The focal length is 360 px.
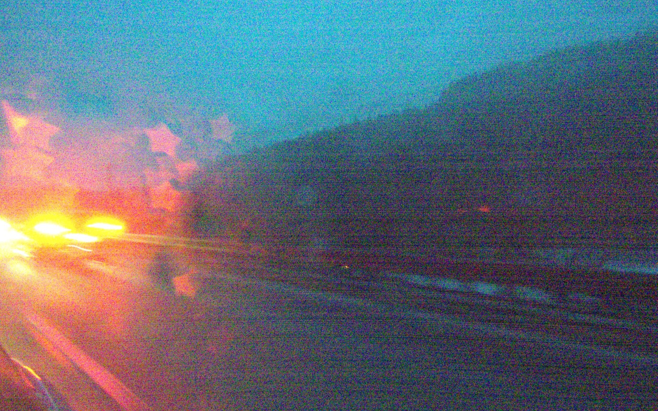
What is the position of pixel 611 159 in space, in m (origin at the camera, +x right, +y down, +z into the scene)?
(60.67, -9.53, 77.53)

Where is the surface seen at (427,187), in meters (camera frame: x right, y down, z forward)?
(17.43, -3.07, 64.00)

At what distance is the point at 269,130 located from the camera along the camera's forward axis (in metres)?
2.40

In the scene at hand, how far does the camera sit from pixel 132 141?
11.3 feet

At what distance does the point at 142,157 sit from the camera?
3429 millimetres

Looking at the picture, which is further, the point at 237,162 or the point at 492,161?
the point at 492,161

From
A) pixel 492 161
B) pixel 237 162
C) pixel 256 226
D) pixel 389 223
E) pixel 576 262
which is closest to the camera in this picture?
pixel 237 162

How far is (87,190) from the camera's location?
25.7ft

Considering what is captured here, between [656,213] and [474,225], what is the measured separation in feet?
255

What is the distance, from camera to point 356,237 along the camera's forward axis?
2655 cm

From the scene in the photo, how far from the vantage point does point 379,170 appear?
214 feet

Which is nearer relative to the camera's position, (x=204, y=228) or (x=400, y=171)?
(x=204, y=228)

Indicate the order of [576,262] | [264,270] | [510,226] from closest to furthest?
[576,262]
[510,226]
[264,270]

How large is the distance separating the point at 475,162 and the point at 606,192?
3919 centimetres

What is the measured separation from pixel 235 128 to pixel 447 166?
58238 millimetres

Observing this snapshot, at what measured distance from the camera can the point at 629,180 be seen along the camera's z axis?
74814 mm

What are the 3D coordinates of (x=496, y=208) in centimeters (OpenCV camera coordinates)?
(923, 16, 1991)

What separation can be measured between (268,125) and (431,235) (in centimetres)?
2013

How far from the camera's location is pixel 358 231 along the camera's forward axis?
88.9 feet

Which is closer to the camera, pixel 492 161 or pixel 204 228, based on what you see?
pixel 204 228

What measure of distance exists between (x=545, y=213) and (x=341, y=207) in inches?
531

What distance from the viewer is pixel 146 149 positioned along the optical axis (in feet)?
11.0

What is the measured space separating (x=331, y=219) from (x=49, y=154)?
24.5m
